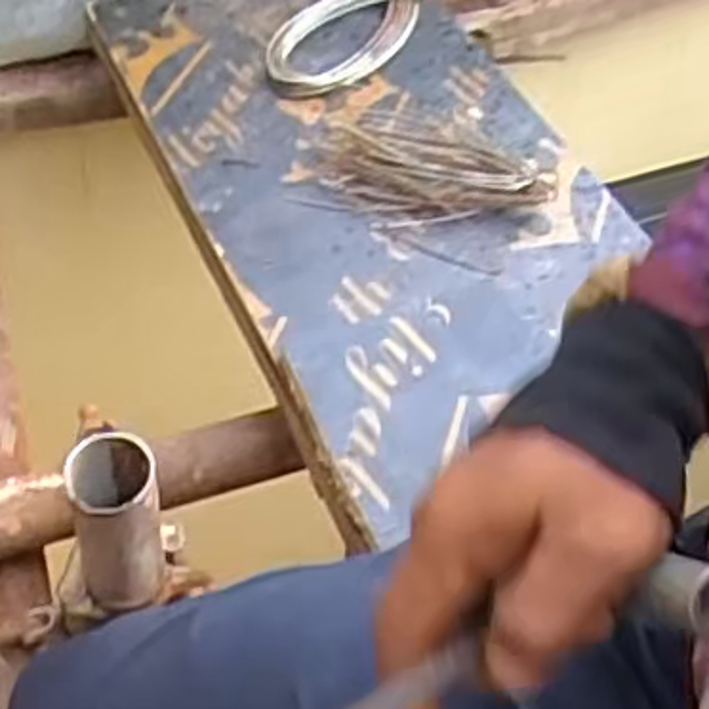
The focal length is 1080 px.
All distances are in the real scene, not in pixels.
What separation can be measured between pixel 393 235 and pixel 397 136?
0.098 m

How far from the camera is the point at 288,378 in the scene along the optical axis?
675 mm

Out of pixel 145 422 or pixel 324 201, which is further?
pixel 145 422

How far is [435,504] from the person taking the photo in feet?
1.154

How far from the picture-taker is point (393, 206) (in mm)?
792

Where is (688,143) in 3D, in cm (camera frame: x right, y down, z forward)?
(46.9, -29.6, 152.0)

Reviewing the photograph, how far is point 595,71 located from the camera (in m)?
1.301

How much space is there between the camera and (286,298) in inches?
28.49

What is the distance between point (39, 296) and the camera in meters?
1.058

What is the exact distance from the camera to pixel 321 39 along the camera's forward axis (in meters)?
0.919

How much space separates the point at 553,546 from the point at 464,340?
388mm

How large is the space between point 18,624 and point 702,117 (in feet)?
3.852

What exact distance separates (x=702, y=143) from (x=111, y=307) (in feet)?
2.929

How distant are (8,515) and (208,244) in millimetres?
235

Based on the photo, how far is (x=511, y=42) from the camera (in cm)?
117.7

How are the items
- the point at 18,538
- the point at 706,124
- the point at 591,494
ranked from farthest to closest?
the point at 706,124, the point at 18,538, the point at 591,494

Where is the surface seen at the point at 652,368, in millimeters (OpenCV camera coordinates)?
(95, 4, 350)

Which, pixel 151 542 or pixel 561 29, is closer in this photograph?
pixel 151 542

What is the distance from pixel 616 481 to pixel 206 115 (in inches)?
23.61

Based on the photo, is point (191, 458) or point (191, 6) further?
point (191, 6)

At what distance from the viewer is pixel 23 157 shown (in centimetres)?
98.6

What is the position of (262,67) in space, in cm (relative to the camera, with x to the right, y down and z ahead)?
(-7.7, -24.0, 88.7)

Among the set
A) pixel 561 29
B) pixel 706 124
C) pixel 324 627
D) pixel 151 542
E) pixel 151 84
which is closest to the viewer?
pixel 324 627
